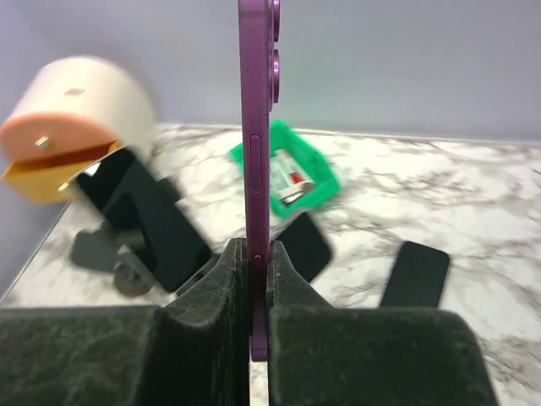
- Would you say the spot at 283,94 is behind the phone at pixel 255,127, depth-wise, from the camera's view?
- Yes.
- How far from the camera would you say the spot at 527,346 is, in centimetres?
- 42.4 centimetres.
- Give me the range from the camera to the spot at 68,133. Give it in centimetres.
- 54.5 centimetres.
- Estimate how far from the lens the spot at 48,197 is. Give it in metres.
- 0.612 metres.
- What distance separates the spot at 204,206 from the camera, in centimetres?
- 66.7 centimetres.
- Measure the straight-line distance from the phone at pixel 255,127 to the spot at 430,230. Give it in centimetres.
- 51.8 centimetres.
